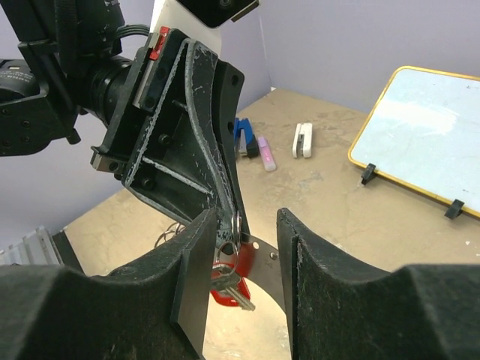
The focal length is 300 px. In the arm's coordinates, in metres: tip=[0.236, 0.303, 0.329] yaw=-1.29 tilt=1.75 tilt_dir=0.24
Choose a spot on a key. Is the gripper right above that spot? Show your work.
Key: pixel (226, 281)
Spot straight below the gripper: (250, 238)
Offset right in the image ~ -0.018 m
Offset up in the image ~ -0.013 m
Image right, in the arm's axes = (cos(yaw), sin(yaw)) = (cos(-1.29), sin(-1.29)) = (0.277, -0.961)
Image up, in the arm's axes = (-sin(yaw), cos(yaw)) = (0.961, 0.277)
Move = offset right * image right + offset up * image up = -0.018 * (0.277, -0.961) + (-0.013) * (0.961, 0.277) = (-0.017, 0.014) m
Target = tip + move = (0.236, 0.303) + (-0.017, 0.014) = (0.219, 0.317) m
Length of the move = sqrt((-0.017)**2 + 0.014**2) = 0.022 m
Lined up (within 0.02 m)? 0.022 >= 0.02, so no
